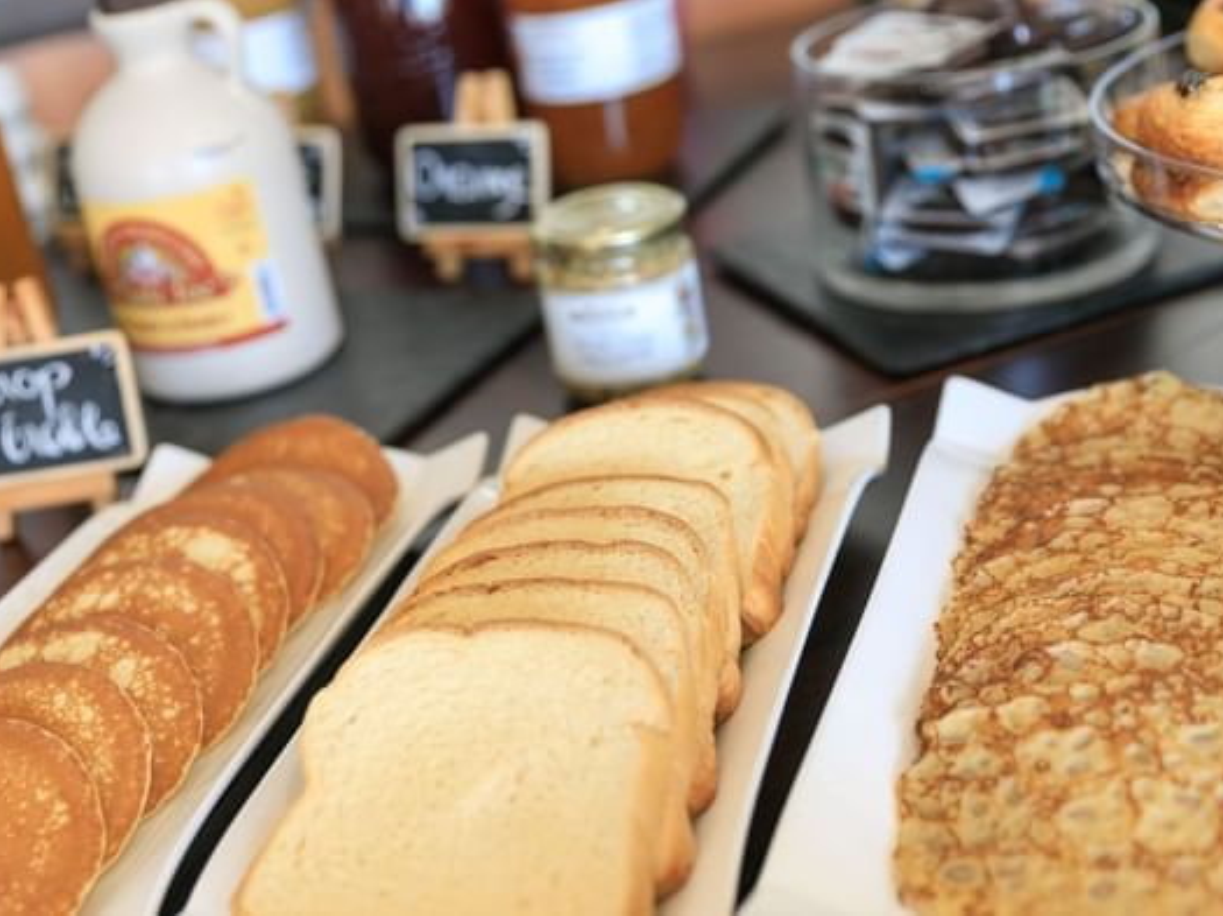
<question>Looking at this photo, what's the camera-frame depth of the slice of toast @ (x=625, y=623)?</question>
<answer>The slice of toast @ (x=625, y=623) sits about 82.0 cm away.</answer>
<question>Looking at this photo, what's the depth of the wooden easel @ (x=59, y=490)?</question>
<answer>The wooden easel @ (x=59, y=490) sits about 107.0 cm away.</answer>
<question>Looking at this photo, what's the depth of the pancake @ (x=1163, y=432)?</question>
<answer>The pancake @ (x=1163, y=432) sits about 92.9 cm away.</answer>
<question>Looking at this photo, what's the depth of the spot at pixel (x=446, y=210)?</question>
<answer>The spot at pixel (x=446, y=210) sits about 125.1 cm away.</answer>
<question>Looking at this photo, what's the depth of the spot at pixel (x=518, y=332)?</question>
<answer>The spot at pixel (x=518, y=332) sits about 119.2 cm away.</answer>
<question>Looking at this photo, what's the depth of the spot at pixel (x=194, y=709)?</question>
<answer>The spot at pixel (x=194, y=709) sits about 87.0 cm away.</answer>
